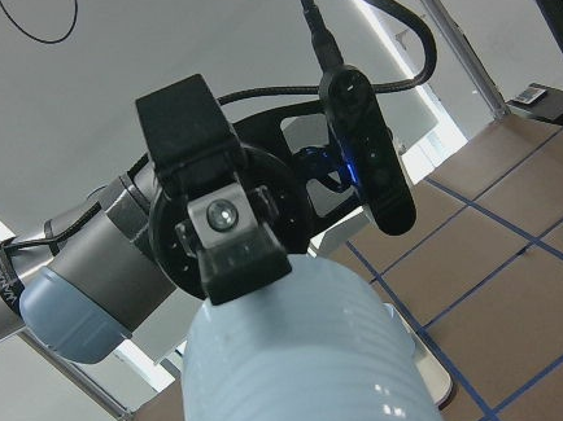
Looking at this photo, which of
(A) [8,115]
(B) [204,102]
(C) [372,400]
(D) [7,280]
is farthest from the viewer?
(A) [8,115]

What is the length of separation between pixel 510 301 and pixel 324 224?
0.717 metres

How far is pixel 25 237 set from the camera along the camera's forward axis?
500mm

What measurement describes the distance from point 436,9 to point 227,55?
97.0 centimetres

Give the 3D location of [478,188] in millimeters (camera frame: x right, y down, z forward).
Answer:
(403, -45, 1243)

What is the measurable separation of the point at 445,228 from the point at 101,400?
98.1 cm

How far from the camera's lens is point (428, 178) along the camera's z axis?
56.32 inches

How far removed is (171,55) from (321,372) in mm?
2099

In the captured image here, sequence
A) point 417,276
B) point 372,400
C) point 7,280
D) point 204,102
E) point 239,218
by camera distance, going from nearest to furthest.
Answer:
point 372,400, point 239,218, point 204,102, point 7,280, point 417,276

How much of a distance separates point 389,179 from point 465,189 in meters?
1.028

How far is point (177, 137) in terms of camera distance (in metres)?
0.183

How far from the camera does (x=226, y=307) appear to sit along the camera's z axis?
171mm

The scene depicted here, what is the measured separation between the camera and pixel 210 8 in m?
2.092

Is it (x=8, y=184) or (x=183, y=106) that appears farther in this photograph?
(x=8, y=184)

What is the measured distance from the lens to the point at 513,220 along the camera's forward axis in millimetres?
1074

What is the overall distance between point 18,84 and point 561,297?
184.1 cm

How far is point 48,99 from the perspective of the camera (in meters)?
2.085

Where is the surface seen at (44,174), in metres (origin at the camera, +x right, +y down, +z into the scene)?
(-0.848, -0.130, 2.165)

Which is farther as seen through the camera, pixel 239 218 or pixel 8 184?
pixel 8 184

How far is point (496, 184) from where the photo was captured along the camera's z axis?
1.207 meters

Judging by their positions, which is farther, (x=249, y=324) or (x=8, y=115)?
(x=8, y=115)

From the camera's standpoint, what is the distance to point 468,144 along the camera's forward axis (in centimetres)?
142.1

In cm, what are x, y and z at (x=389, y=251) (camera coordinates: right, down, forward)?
(23.0, 8.8, 127.8)
